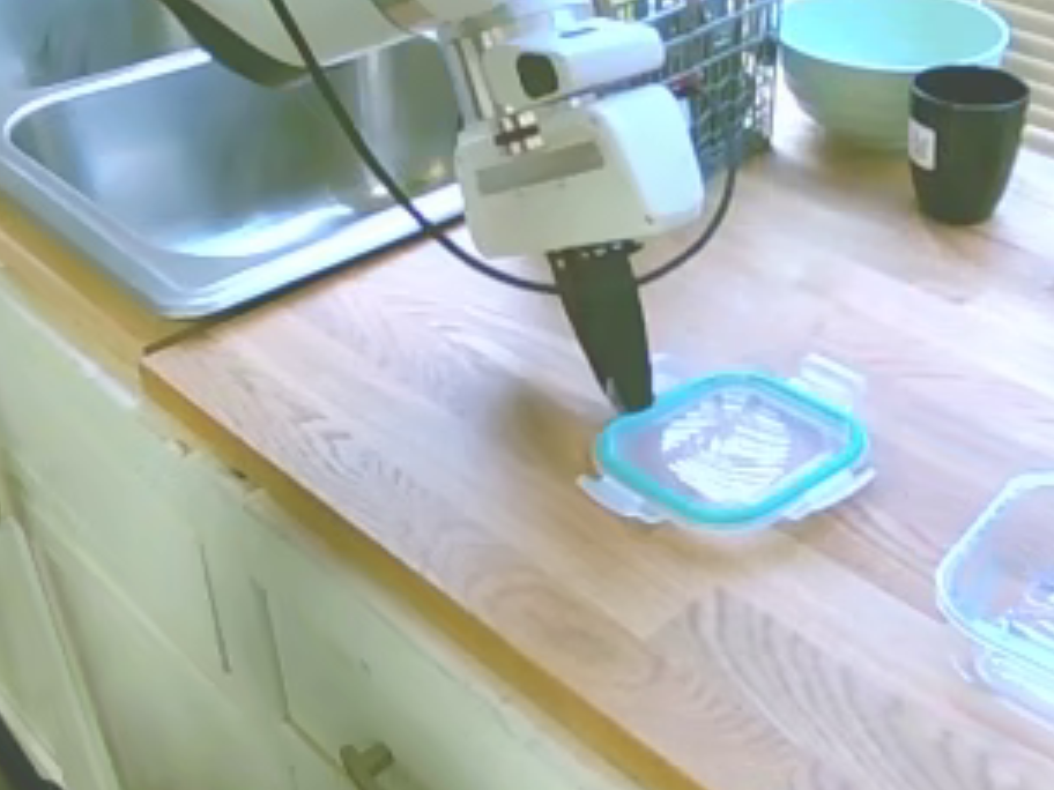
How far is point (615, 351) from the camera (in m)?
0.760
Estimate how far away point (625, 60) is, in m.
0.687
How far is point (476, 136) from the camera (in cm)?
79.3
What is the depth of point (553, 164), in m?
0.740
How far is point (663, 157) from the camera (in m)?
0.683
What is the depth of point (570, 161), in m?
0.725
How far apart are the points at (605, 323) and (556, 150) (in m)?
0.101
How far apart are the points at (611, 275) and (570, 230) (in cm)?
3.5
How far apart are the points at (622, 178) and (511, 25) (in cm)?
10.3
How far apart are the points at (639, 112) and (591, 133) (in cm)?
3.3
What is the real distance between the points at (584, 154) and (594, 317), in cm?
10.3
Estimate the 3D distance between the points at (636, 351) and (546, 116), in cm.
14.8
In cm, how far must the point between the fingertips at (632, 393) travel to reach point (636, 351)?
2.8
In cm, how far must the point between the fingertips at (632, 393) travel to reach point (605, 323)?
4.9
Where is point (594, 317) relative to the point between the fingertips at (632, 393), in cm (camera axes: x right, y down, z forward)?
-2.1, -4.4, -1.6
